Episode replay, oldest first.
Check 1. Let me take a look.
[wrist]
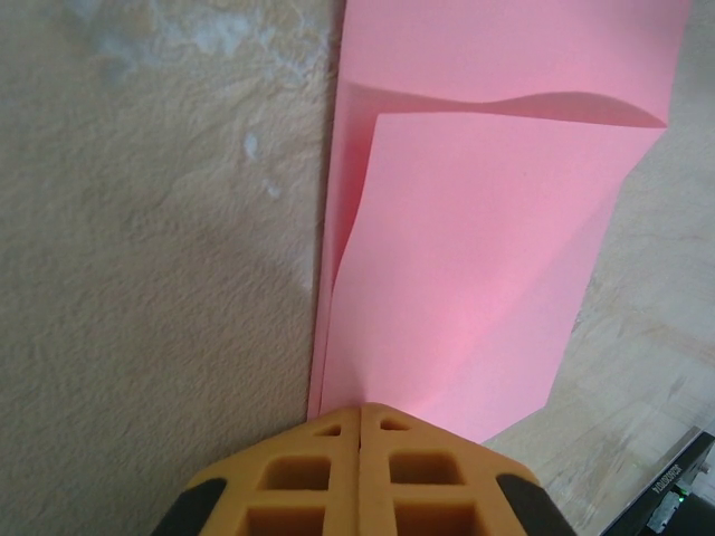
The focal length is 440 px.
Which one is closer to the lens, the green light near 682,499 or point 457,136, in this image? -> point 457,136
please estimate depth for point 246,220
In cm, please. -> approximately 6.1 centimeters
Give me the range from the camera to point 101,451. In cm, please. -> approximately 6.2 centimeters
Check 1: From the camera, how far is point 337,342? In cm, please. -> approximately 8.0 centimeters
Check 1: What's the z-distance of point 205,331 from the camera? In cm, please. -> approximately 6.4 centimeters
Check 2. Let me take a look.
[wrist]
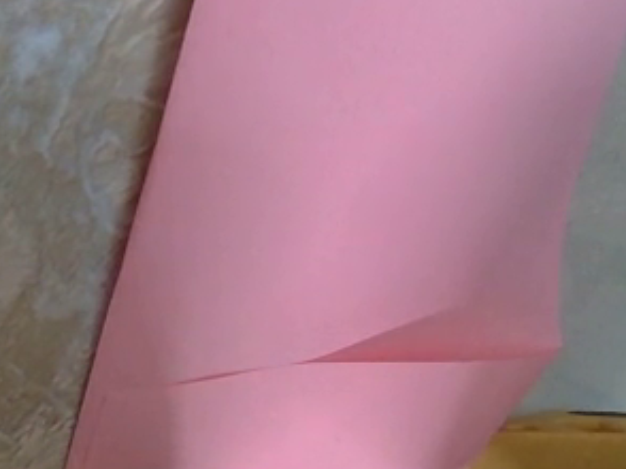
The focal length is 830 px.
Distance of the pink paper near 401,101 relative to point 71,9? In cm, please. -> approximately 4.7 centimeters
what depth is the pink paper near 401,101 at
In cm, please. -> approximately 10.2 centimeters
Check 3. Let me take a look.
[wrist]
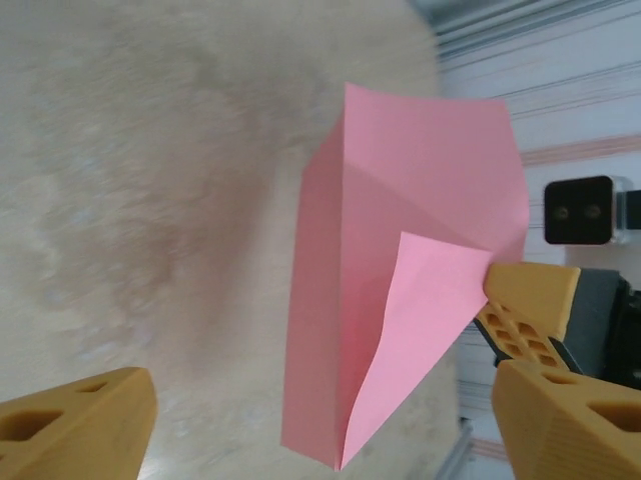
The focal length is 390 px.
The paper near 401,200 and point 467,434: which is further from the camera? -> point 467,434
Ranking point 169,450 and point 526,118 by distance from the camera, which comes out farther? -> point 526,118
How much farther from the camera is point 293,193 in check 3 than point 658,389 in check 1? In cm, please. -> 9.6 centimeters
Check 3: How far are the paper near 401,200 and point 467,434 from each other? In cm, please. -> approximately 70.1 centimeters
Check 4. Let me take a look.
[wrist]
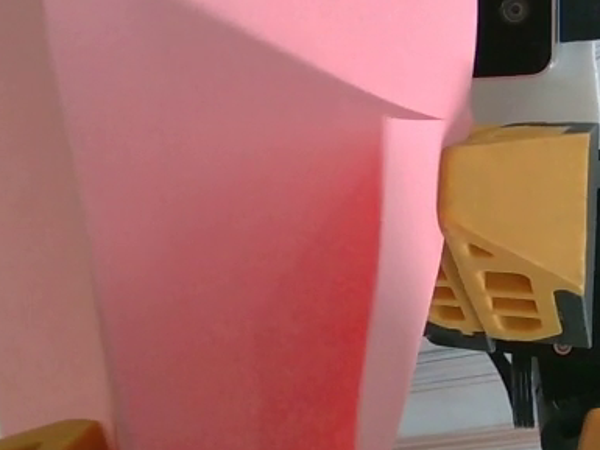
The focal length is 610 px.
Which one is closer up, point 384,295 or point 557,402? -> point 384,295
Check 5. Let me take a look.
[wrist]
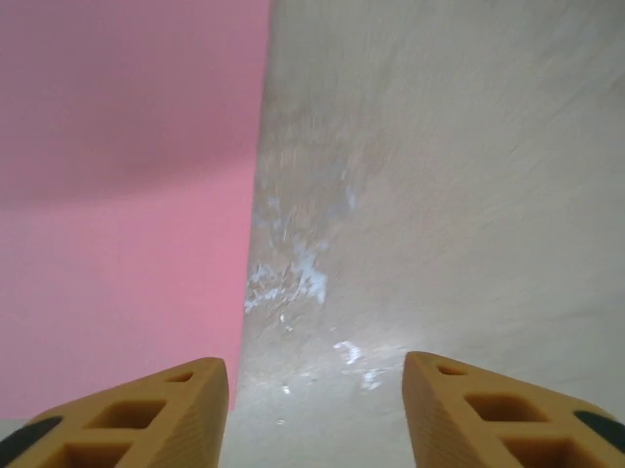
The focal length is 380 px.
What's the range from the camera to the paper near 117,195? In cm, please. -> approximately 15.7 centimeters
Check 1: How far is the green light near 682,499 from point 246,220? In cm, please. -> approximately 45.6 centimeters
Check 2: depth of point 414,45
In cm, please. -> approximately 10.0 centimeters
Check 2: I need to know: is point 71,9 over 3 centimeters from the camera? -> yes
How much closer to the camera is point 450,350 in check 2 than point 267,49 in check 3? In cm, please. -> 18.7 centimeters
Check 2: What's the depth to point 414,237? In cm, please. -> approximately 11.6 centimeters
